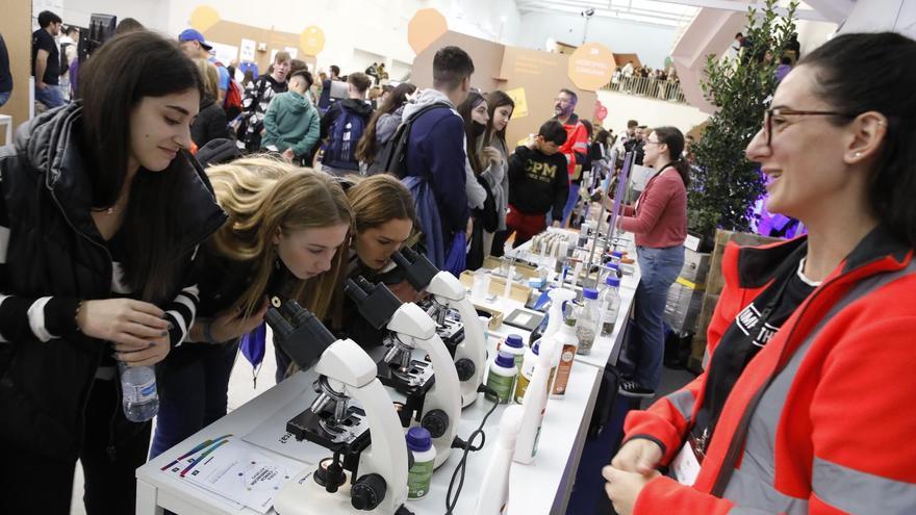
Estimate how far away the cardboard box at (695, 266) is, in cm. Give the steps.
Opposite edges: (700, 251), (690, 288)
Actual span ~ 28.8 cm
Span in the image = sqrt((700 - 690)**2 + (288 - 251)**2) = 38 px
Focal length ~ 550 px
Distance = focal length * actual span / span in the image = 550 * 28.8 / 38 = 416.8 cm
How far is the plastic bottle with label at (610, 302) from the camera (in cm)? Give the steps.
Opposite edges: (610, 276), (611, 334)
Actual span ~ 24.9 cm
Span in the image = sqrt((611 - 610)**2 + (334 - 276)**2) = 58 px
Distance = focal length * actual span / span in the image = 550 * 24.9 / 58 = 236.1 cm
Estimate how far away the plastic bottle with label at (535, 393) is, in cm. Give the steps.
Opposite edges: (544, 338), (523, 464)
Actual span ~ 29.7 cm
Span in the image = sqrt((544 - 523)**2 + (464 - 338)**2) = 128 px
Distance = focal length * actual span / span in the image = 550 * 29.7 / 128 = 127.6 cm
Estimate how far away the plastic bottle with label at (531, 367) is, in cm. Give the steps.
Opposite edges: (538, 340), (515, 401)
Actual span ~ 18.7 cm
Span in the image = sqrt((538 - 515)**2 + (401 - 340)**2) = 65 px
Distance = focal length * actual span / span in the image = 550 * 18.7 / 65 = 158.2 cm
